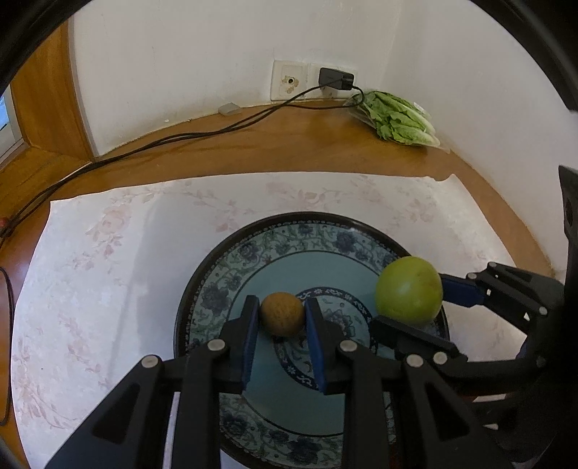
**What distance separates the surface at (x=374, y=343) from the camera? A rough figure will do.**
12 cm.

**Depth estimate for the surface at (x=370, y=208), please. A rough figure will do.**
21 cm.

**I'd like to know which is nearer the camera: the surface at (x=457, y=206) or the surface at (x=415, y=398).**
The surface at (x=415, y=398).

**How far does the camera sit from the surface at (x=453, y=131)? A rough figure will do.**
40 cm.

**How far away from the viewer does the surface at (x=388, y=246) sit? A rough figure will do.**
16 cm.

